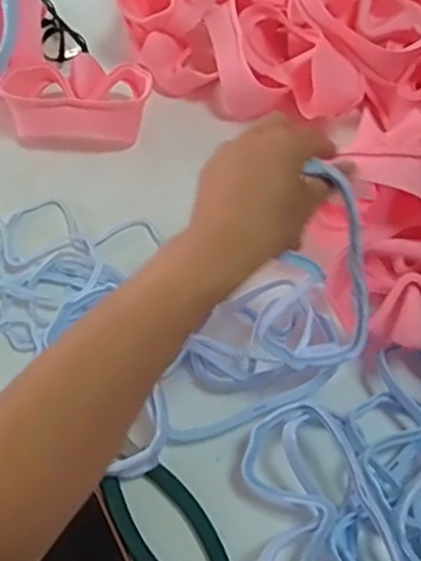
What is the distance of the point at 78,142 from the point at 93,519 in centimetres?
35.8

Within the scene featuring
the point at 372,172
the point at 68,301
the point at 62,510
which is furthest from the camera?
the point at 68,301

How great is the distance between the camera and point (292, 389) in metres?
0.513

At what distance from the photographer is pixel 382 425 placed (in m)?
0.528

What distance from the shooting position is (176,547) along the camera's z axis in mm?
478

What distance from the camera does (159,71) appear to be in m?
0.691

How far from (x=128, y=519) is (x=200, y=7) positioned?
0.497 metres

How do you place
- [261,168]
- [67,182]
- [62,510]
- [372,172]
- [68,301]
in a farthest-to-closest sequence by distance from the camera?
[67,182] > [68,301] > [372,172] > [261,168] > [62,510]

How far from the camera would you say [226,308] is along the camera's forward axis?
0.538 meters

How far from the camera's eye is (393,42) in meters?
0.651

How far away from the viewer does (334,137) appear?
0.686 metres

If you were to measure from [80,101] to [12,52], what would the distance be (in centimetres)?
8.7

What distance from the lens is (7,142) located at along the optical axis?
67.5 cm

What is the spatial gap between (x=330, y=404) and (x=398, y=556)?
0.128 meters

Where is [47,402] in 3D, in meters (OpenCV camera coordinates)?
(-0.075, 0.055, 0.313)

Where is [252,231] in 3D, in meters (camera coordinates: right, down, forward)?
(0.024, -0.028, 0.373)

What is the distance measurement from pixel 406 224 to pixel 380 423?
0.163 metres

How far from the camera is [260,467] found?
1.656 ft

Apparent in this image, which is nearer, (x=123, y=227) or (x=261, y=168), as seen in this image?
(x=261, y=168)

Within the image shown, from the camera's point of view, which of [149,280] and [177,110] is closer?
[149,280]

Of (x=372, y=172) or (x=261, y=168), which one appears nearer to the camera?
(x=261, y=168)

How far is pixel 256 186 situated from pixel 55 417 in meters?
0.162

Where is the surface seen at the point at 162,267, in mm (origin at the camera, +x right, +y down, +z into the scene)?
(-25, -8, 356)
